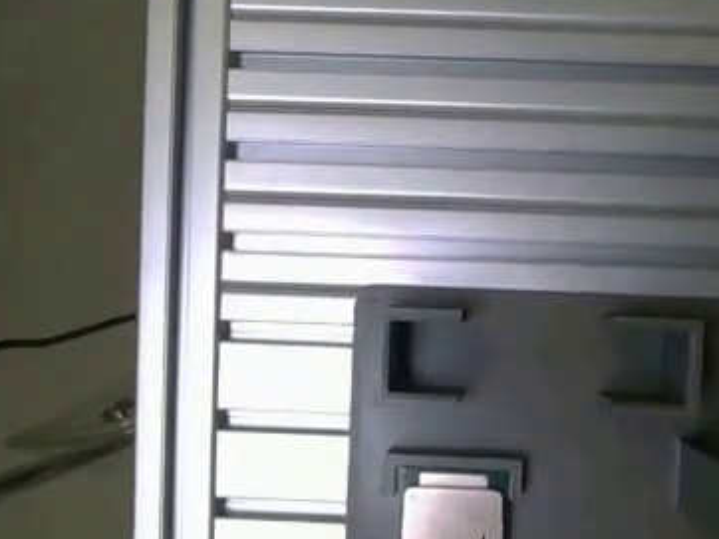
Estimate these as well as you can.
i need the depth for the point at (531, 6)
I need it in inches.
~13.8 in

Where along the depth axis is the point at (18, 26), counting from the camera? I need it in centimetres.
~130.3 cm

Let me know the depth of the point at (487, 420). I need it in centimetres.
~33.3 cm

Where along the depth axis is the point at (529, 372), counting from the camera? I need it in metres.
~0.332 m

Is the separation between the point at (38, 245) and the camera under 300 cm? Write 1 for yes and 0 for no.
1

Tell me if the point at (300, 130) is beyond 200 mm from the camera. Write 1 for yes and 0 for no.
1

